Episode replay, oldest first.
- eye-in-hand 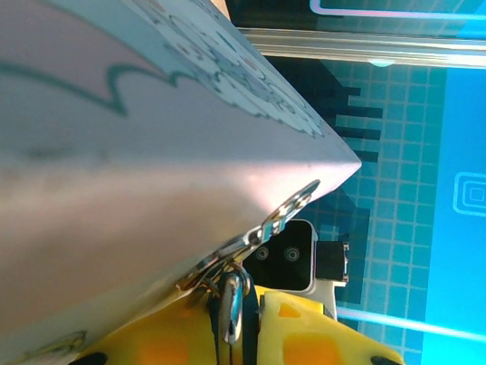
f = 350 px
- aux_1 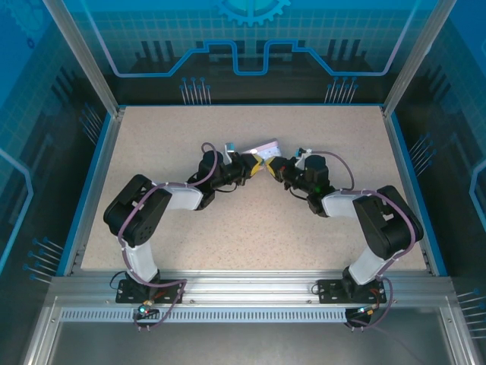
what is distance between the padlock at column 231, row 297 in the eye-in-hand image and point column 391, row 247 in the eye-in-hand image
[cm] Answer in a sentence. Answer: In the real scene, the padlock at column 231, row 297 in the eye-in-hand image and point column 391, row 247 in the eye-in-hand image are separated by 64.2 cm, point to point.
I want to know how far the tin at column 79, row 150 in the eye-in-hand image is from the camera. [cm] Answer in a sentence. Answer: The photo places the tin at column 79, row 150 in the eye-in-hand image at a depth of 3.8 cm.
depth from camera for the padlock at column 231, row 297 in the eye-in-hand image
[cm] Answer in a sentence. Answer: From where the picture was taken, the padlock at column 231, row 297 in the eye-in-hand image is about 7.3 cm away.
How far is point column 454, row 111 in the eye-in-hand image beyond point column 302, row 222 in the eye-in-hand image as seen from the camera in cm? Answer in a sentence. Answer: From the camera, point column 454, row 111 in the eye-in-hand image is more distant than point column 302, row 222 in the eye-in-hand image by 45.4 cm.
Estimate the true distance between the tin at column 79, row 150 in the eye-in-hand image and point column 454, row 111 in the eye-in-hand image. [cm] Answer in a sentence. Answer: The 3D distance between the tin at column 79, row 150 in the eye-in-hand image and point column 454, row 111 in the eye-in-hand image comes to 76.1 cm.
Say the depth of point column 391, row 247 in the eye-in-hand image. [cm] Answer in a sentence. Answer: Point column 391, row 247 in the eye-in-hand image has a depth from the camera of 64.6 cm.
